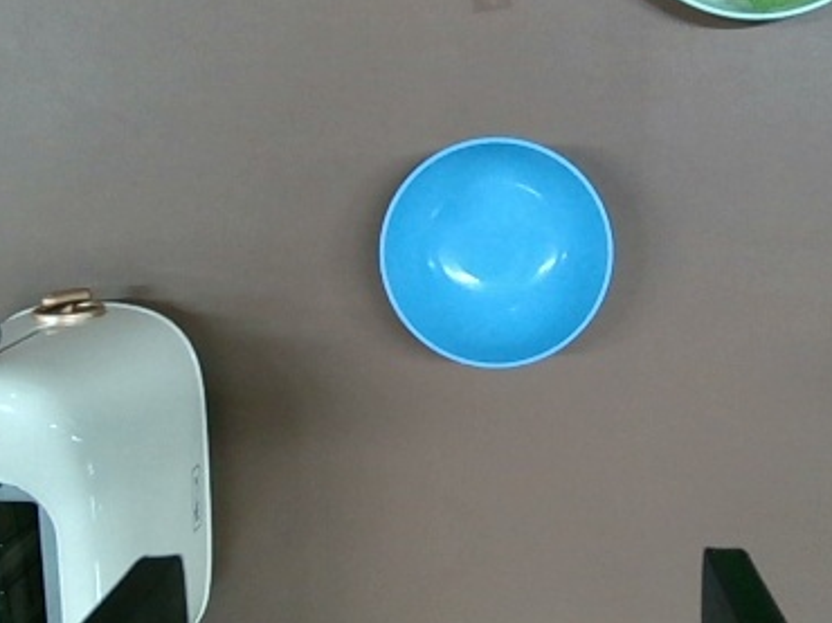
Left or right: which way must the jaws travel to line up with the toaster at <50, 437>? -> The toaster at <50, 437>? left.
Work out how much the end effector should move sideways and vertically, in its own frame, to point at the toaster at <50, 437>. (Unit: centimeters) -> Shift 20.3 centimeters to the left and 5.2 centimeters down.
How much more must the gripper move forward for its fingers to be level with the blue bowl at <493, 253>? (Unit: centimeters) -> Around 38.6 centimeters to go.
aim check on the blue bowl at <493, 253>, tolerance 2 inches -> Yes
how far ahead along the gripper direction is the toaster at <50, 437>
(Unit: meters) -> It's 0.239 meters.
